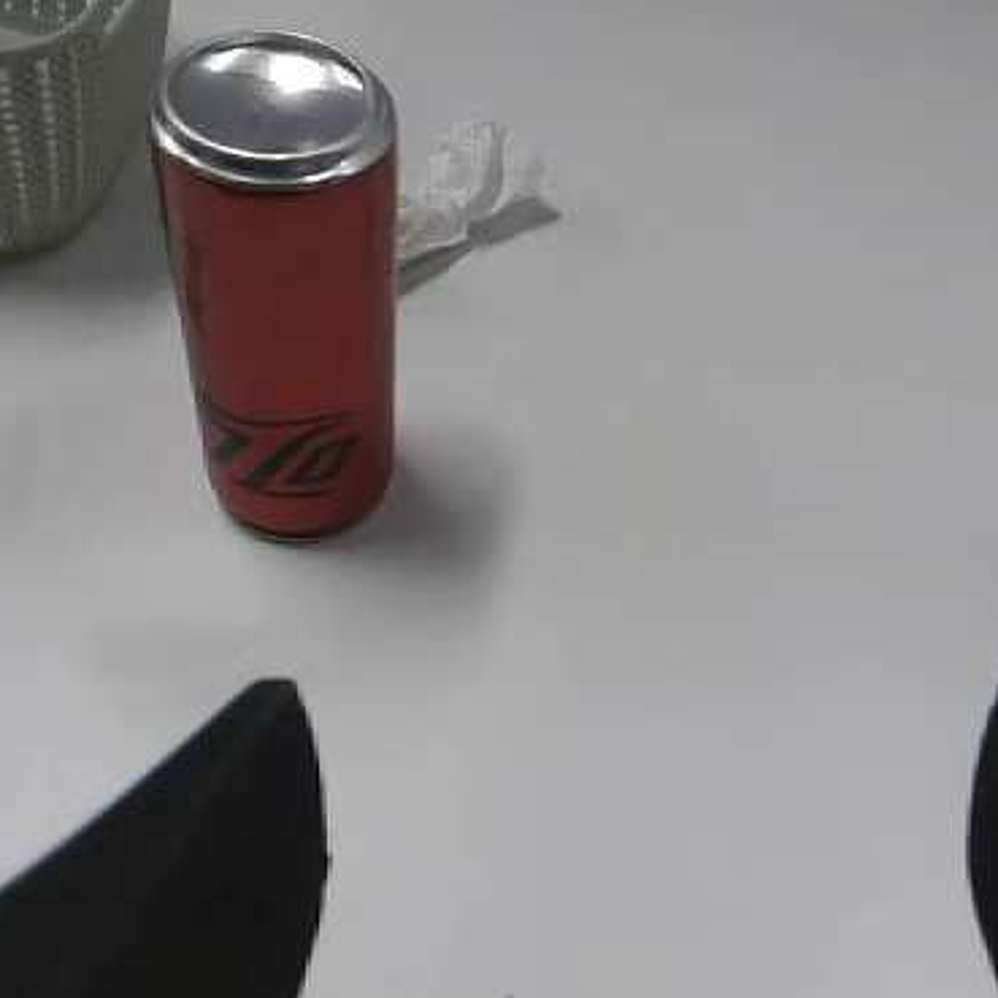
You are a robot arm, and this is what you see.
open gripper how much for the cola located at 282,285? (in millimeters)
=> 52 mm
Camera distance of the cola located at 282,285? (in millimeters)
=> 313 mm
